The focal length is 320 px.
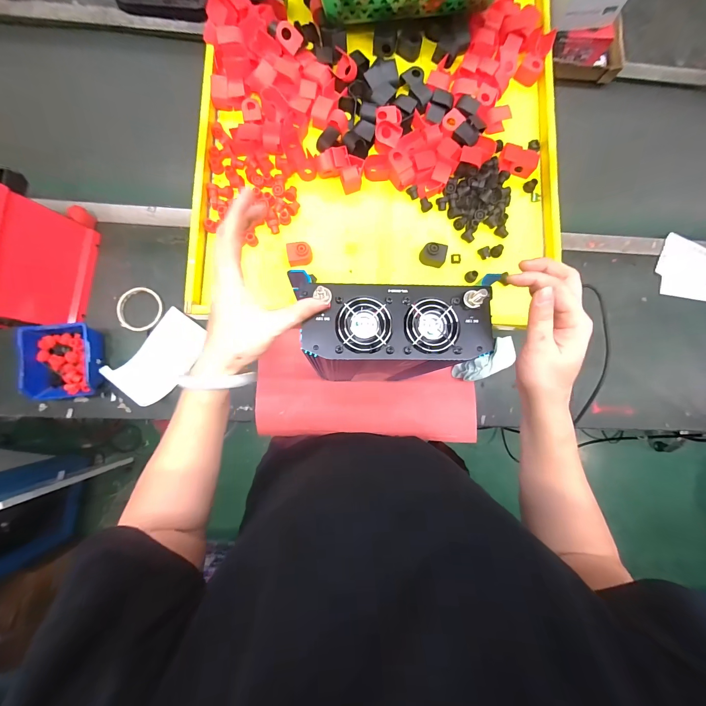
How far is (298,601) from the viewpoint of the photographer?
0.586ft

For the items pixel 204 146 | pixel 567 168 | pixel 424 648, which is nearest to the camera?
pixel 424 648

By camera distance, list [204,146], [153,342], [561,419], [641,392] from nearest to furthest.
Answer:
1. [561,419]
2. [204,146]
3. [153,342]
4. [641,392]

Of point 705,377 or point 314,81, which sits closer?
point 314,81

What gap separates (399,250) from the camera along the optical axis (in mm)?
566

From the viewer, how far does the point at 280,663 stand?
0.154 metres

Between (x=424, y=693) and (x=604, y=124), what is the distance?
1.258m

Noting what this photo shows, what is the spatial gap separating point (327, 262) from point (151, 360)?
39.4cm

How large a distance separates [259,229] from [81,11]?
65.0 centimetres

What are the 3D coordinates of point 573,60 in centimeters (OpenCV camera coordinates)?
(48.1, -63.8, 68.8)

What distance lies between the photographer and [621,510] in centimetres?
157.0

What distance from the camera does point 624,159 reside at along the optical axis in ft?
2.984

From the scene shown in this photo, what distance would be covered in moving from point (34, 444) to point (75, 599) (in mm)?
1530

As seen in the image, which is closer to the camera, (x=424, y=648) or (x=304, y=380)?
(x=424, y=648)

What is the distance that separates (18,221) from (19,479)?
78.7 centimetres

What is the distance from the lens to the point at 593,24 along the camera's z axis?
2.092ft

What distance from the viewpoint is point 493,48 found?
1.850 feet

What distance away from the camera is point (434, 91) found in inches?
21.67

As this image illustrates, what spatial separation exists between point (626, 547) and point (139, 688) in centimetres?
222.5

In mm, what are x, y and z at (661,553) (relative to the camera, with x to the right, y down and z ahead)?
(1450, 943, 1483)

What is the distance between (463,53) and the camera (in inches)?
22.04

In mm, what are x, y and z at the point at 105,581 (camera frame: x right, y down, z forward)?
(-157, 145, 200)

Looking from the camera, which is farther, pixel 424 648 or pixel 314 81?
pixel 314 81
